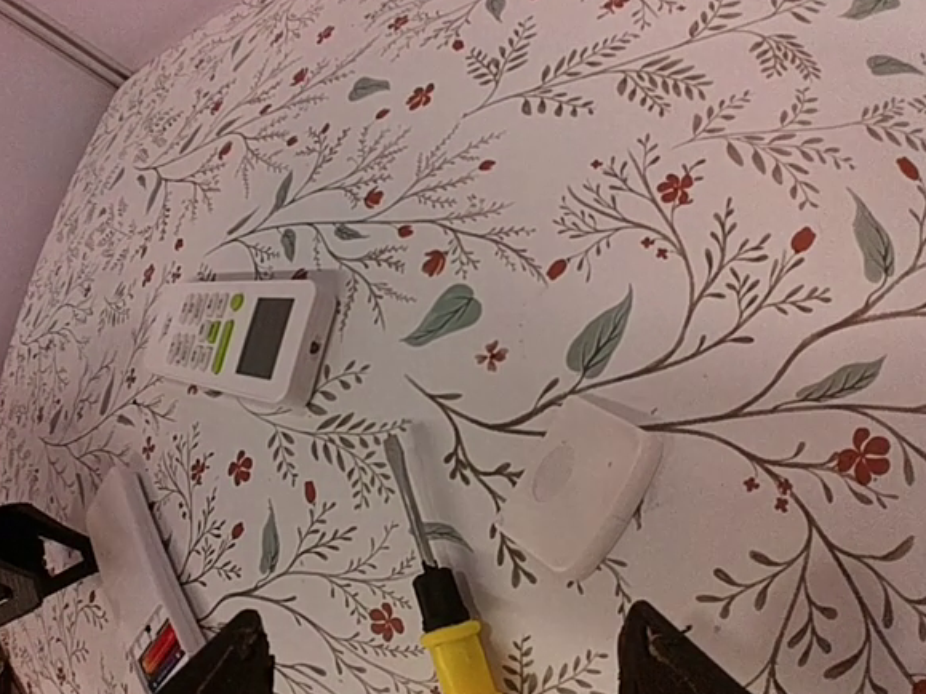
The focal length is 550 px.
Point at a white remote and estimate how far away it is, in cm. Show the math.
Location: (247, 339)
Edge pixels: (225, 391), (253, 282)
Apparent size = sqrt((253 - 225)^2 + (391 - 282)^2) = 113 px
Actual size ≈ 5.3 cm
Depth = focal length * actual size / apparent size = 550 * 5.3 / 113 = 25.8 cm
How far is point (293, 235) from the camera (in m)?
0.27
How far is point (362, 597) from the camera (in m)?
0.19
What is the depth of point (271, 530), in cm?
21.9
